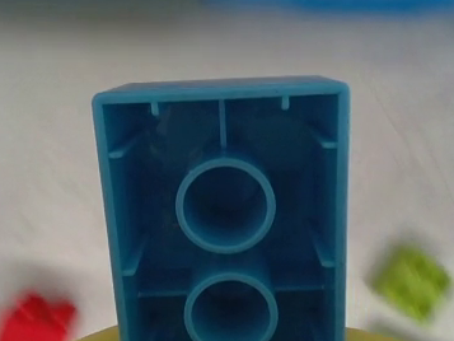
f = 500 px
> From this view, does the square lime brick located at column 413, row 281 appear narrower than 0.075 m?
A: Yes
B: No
A: Yes
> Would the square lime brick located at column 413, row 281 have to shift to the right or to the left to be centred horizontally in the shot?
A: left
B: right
A: left
